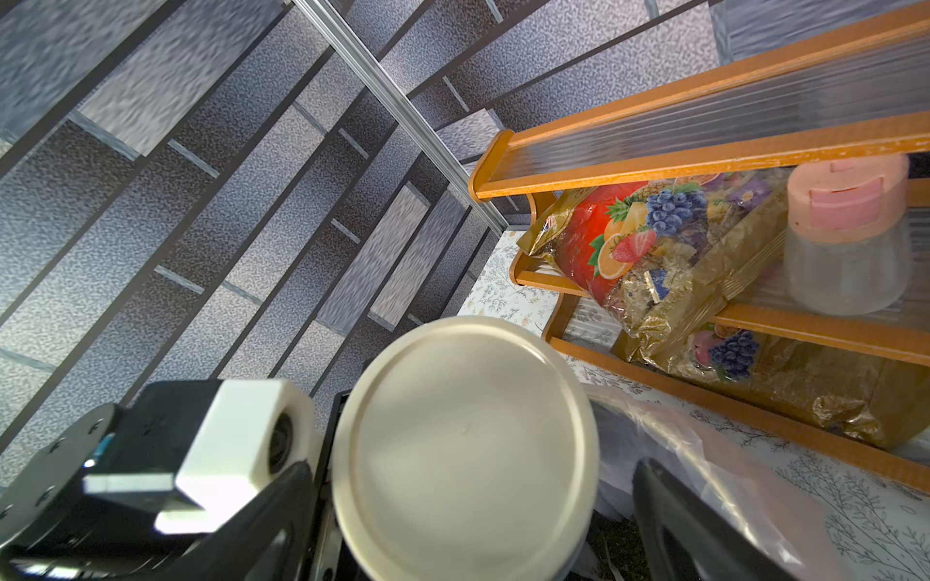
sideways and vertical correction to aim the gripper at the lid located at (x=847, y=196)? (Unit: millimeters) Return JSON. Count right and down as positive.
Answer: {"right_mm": 218, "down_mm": -51}
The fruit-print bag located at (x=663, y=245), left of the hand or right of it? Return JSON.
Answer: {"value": "right"}
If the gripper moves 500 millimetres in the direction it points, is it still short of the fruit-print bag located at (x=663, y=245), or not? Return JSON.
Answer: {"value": false}
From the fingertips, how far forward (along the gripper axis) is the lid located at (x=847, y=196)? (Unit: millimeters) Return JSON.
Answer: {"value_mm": 131}
